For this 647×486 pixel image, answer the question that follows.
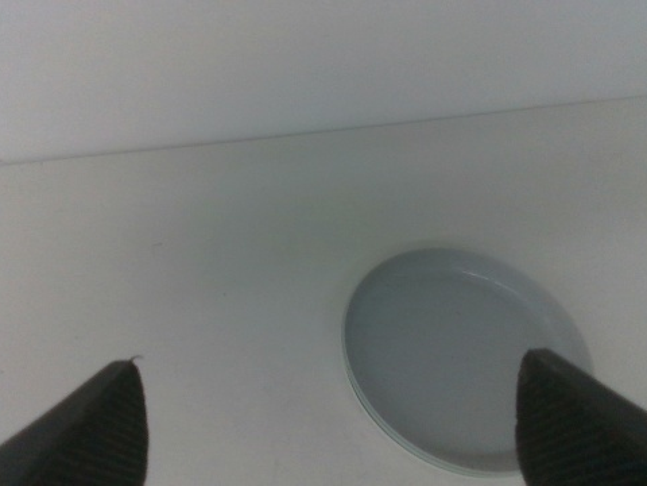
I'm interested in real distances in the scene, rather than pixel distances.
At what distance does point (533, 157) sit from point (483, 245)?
15.1 cm

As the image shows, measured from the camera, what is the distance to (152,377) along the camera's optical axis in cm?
44.2

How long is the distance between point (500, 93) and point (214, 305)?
16.15 inches

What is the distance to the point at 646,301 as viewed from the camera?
55.0 cm

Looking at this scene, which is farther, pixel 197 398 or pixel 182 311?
pixel 182 311

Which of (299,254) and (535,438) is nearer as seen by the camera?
(535,438)

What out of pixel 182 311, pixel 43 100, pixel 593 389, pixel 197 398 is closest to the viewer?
pixel 593 389

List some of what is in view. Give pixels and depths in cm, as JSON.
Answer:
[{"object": "bowls", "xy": [464, 358], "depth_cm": 48.4}]

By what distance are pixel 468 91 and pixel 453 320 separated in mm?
284

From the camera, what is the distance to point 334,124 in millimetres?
641

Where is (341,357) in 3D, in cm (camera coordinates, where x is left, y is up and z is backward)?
(-1.4, -8.8, -47.2)

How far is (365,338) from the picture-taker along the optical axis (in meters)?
0.485

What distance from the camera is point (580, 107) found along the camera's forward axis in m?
0.732

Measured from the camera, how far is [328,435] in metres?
0.430

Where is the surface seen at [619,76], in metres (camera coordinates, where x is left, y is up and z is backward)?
(-0.348, 0.196, -0.729)

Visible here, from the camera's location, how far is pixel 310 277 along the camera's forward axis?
0.520m

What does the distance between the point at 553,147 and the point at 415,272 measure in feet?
0.839

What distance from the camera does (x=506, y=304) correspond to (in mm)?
525
